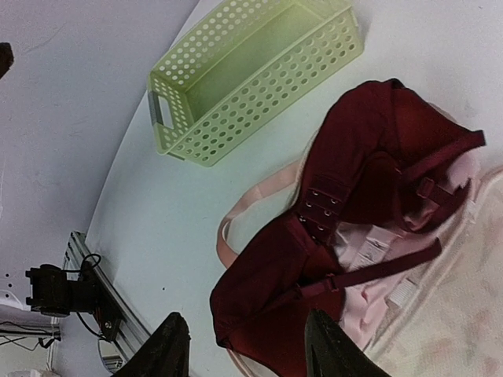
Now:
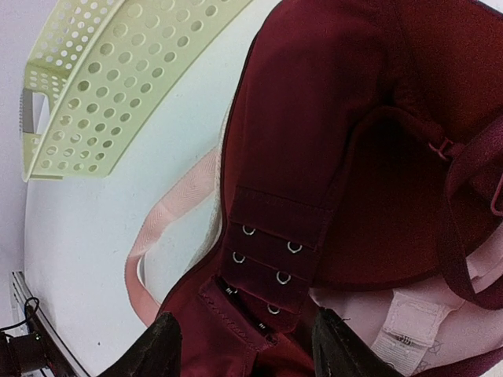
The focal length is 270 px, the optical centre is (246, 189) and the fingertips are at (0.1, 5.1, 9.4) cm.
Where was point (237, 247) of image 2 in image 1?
[309, 199]
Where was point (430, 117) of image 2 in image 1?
[399, 158]
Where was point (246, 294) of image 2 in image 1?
[309, 220]
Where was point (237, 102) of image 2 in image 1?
[317, 139]
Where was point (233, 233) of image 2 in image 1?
[308, 193]
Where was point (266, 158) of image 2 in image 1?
[329, 164]
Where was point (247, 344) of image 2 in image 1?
[303, 250]
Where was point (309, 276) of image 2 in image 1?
[341, 214]
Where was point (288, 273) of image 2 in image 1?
[330, 211]
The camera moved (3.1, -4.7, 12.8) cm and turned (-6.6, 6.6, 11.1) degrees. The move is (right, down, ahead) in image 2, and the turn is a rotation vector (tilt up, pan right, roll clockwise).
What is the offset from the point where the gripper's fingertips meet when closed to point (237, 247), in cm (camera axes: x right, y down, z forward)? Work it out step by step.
Match in image 1: (309, 199)
Lens distortion: small
Corrected for the turn = (309, 199) rotated by (6.6, -6.6, -11.1) degrees = (275, 159)
Parallax in y = 159 - 247 = -88 px
Pixels from centre = 159 - 189 = -30 px
Depth = (focal length * move down - pixels from centre * move ahead) / parallax = (270 * (-4.7) - (-30) * 12.8) / (-88) = (-1269 - (-384)) / (-88) = -885 / (-88) = 10.1 cm
Right of the camera = (x - centre x) * depth / focal length = (237 - 246) * 10.1 / 270 = -0.3 cm
Down from the camera = (y - centre y) * depth / focal length = (247 - 189) * 10.1 / 270 = 2.2 cm
From the fingertips = (right, down, depth) - fingertips = (-0.3, 2.2, 10.1) - (0.1, 5.1, 9.4) = (-0.4, -2.9, 0.7) cm
Would the fingertips close on that exact spot? no
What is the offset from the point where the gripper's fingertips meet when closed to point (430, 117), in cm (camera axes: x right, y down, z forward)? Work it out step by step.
Match in image 1: (399, 158)
Lens distortion: too large to triangulate
Estimated depth ≈ 7.7 cm
Right of the camera ≈ 6.5 cm
Down from the camera ≈ -2.5 cm
From the fingertips = (right, down, depth) - fingertips = (6.5, -2.5, 7.7) - (0.1, 5.1, 9.4) = (6.4, -7.6, -1.7) cm
Would the fingertips close on that exact spot? no
